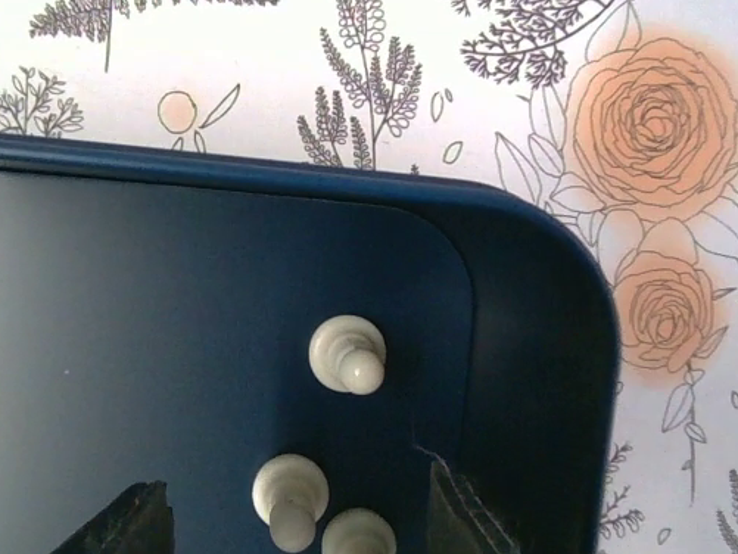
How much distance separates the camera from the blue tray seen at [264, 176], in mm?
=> Roughly 77mm.
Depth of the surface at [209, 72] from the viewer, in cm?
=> Roughly 12.8cm.
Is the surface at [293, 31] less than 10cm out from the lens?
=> No.
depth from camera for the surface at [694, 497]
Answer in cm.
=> Roughly 15.5cm.
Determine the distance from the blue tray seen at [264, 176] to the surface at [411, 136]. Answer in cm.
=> Roughly 6.6cm.
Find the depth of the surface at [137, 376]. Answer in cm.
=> Roughly 12.6cm.
